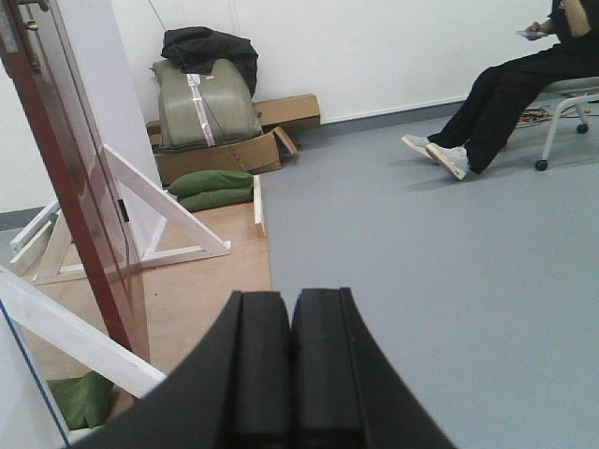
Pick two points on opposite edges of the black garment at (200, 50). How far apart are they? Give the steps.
True size ≈ 61.6 cm
Opposite edges: (164, 38), (257, 70)
Size in pixels = √((257 − 164)² + (70 − 38)²) = 98 px
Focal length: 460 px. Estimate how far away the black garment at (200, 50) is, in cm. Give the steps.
Depth = focal length × true size / size in pixels = 460 × 61.6 / 98 = 289.1 cm
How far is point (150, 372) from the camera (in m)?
1.126
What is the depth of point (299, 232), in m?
2.177
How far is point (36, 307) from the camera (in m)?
1.021
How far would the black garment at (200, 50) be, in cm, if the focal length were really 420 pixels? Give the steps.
Depth = focal length × true size / size in pixels = 420 × 61.6 / 98 = 264.0 cm
